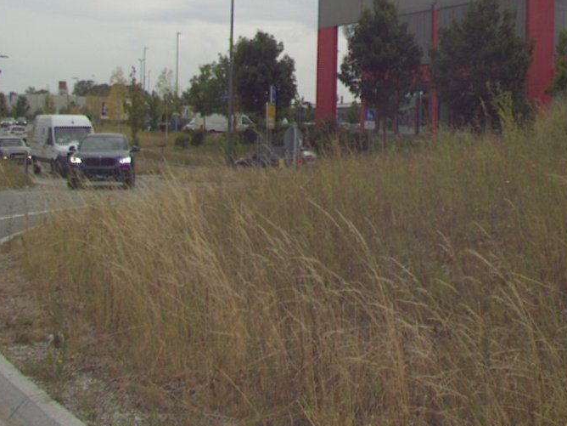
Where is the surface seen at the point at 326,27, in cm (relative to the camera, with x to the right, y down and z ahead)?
(332, -1384, 6408)

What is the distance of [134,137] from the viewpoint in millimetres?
60057

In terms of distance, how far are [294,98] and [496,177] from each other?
47.9 m

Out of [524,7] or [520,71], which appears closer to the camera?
[520,71]

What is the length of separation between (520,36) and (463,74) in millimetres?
6926

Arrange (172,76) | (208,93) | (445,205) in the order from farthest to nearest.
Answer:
(172,76)
(208,93)
(445,205)

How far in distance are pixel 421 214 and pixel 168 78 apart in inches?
2658

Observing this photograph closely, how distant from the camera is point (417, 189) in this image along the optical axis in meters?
9.01

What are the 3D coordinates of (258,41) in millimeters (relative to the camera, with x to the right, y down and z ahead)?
(-1711, -11478, 57456)

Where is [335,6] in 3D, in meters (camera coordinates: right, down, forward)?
(4.00, -15.15, 62.76)

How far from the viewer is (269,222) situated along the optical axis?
886cm

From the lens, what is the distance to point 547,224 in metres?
6.58

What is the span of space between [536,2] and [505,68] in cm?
913

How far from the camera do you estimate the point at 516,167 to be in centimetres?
1007

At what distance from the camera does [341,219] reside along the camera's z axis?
803cm

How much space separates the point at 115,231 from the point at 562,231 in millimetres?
5638

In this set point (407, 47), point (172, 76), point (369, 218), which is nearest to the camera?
point (369, 218)

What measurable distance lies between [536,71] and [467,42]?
7.91 meters

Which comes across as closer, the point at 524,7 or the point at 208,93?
the point at 524,7

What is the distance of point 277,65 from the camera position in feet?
187

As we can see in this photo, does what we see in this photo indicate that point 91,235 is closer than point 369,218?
No

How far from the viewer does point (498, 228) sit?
24.4 ft

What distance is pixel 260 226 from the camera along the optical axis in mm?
9255
